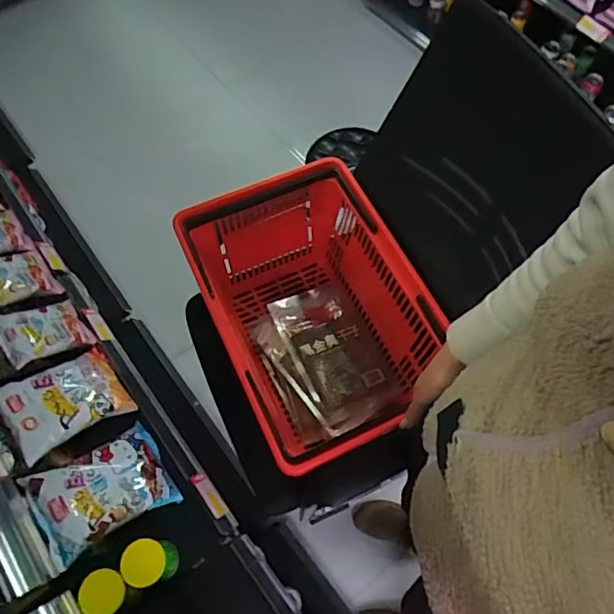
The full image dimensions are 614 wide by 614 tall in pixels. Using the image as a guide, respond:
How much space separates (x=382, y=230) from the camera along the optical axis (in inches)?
34.23

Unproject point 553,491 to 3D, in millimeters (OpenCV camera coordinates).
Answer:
(141, 106, 298)

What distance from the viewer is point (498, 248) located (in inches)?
34.81

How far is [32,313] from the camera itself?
1020mm

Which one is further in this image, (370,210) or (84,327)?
(84,327)

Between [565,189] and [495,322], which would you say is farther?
[565,189]

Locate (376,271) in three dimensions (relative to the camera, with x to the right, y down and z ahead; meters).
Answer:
(0.123, -0.063, 0.916)

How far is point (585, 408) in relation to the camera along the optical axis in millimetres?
258

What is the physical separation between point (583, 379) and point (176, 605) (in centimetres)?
86.9

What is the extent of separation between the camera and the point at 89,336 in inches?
42.01

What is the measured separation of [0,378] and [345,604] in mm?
894

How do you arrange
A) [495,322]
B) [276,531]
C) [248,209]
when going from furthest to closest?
1. [276,531]
2. [248,209]
3. [495,322]

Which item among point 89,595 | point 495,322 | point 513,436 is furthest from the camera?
point 89,595

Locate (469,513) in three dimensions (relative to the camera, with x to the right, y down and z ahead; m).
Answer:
(0.102, 0.130, 0.327)

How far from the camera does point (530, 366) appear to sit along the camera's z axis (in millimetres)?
351

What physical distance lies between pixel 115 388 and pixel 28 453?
0.18m

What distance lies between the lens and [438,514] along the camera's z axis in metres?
0.44

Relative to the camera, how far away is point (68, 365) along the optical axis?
0.99 meters

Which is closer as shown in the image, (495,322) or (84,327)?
(495,322)

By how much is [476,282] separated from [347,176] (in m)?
0.29

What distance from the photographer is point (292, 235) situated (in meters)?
1.04

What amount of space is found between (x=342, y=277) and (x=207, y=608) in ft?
2.13

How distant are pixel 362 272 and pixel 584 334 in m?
0.70
